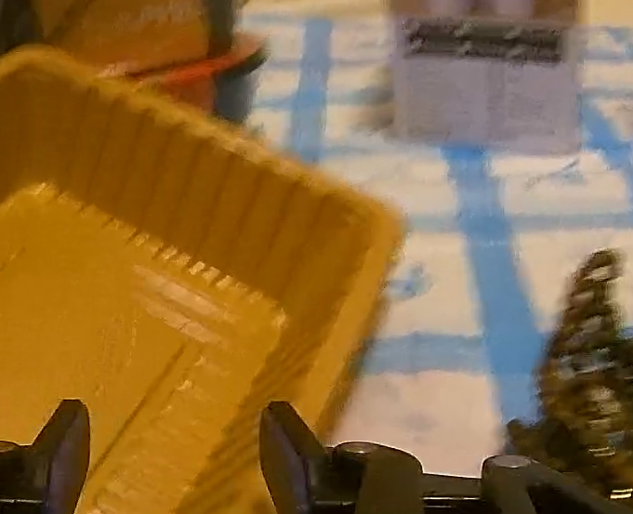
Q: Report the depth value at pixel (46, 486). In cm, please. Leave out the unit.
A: 8.5
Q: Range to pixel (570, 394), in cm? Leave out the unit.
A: 27.5
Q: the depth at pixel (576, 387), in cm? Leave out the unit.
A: 27.7
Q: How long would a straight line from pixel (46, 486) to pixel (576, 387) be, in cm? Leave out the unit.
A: 24.2
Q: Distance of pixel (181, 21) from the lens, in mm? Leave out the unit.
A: 405
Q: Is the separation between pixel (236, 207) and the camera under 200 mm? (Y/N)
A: N
